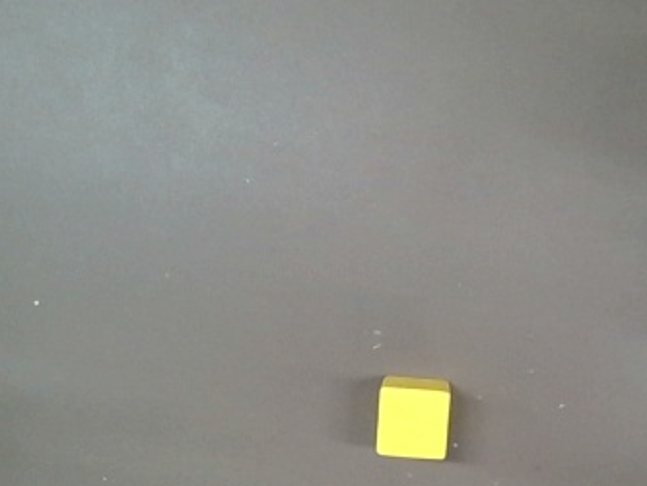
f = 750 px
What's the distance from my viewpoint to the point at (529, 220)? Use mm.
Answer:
554 mm
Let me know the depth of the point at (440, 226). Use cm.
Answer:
56.6 cm
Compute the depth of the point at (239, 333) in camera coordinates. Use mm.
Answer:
592 mm
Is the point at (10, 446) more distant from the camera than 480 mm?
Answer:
yes
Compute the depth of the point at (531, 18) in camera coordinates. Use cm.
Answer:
55.5 cm
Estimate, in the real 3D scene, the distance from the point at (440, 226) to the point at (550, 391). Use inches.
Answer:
6.0 in
